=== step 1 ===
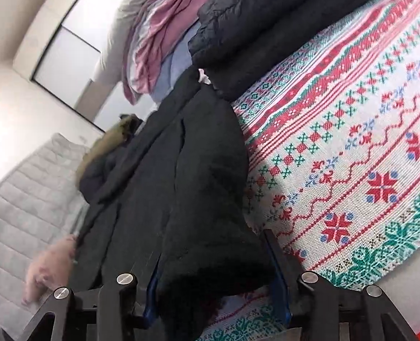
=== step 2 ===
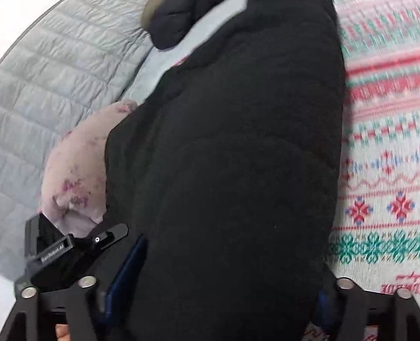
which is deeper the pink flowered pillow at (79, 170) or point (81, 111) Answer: point (81, 111)
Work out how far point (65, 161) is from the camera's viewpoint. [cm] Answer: ~42.7 cm
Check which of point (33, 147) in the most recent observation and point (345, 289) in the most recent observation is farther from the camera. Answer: point (33, 147) in the most recent observation
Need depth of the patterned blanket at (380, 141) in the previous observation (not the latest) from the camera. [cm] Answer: ~9.9 cm
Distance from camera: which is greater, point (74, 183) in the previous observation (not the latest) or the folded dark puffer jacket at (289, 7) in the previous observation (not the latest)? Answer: point (74, 183) in the previous observation (not the latest)
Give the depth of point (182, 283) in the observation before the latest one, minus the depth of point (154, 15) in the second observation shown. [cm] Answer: -61.5 cm
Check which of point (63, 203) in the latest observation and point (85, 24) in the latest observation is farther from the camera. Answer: point (85, 24) in the latest observation
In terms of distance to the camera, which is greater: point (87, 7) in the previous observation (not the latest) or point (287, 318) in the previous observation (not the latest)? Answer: point (87, 7) in the previous observation (not the latest)
